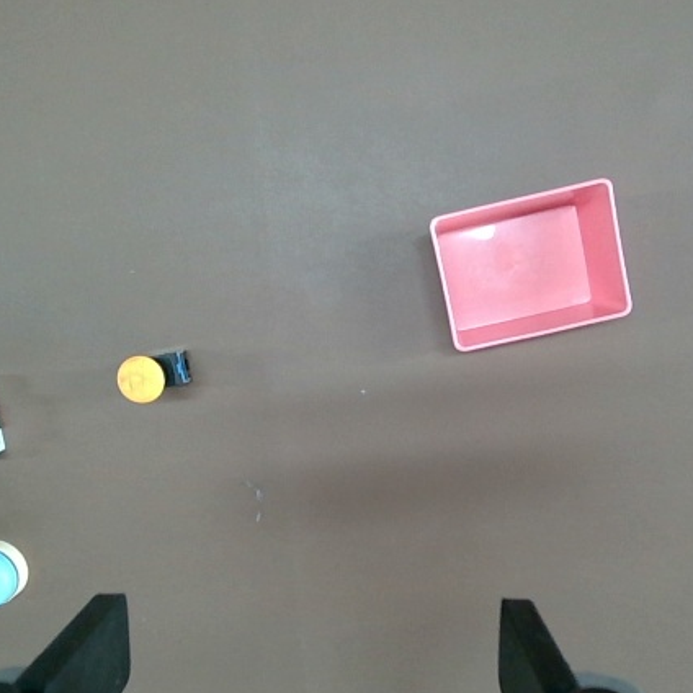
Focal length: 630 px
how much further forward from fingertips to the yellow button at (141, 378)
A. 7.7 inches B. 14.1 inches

B

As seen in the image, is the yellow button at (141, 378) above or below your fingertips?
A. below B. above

B

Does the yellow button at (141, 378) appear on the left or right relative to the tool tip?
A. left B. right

A

